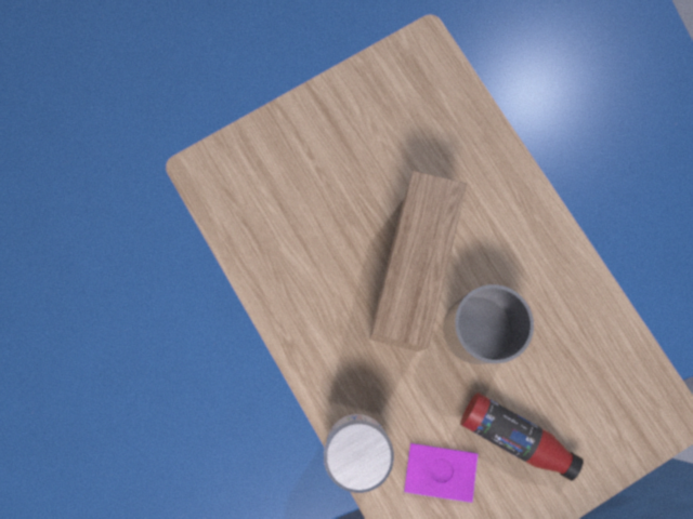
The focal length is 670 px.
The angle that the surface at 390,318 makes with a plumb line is 90 degrees.
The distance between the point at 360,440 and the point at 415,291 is 7 inches.
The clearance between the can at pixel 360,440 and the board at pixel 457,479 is 1 inch.
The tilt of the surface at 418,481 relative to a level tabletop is 0 degrees.
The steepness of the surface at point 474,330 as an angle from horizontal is 0 degrees.
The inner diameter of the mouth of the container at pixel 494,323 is 3 inches.
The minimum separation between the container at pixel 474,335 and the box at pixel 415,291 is 1 inch.
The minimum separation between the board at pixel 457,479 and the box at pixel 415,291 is 4 inches.
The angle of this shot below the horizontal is 80 degrees.
